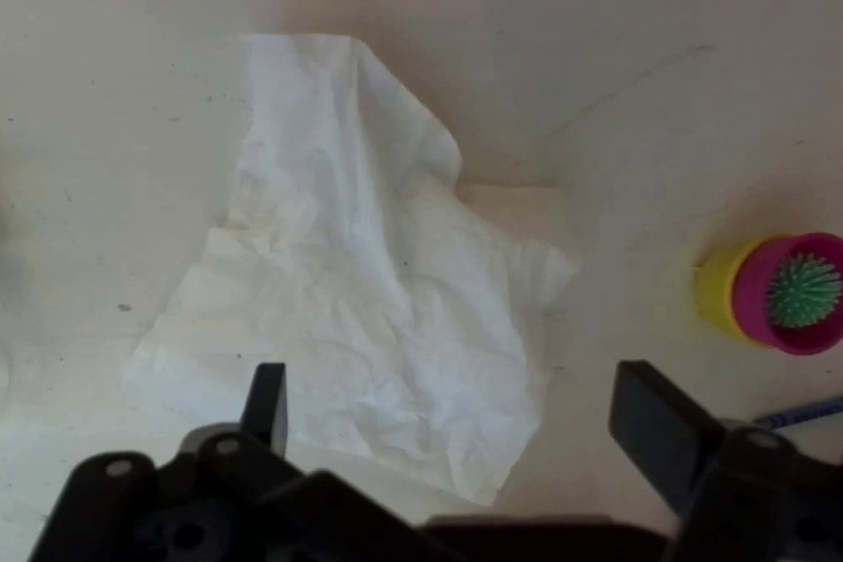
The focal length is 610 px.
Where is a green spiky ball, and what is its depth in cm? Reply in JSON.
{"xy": [805, 289], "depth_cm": 30.7}
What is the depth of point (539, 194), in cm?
30.8
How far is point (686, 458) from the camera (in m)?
0.128
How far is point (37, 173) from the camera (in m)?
0.261
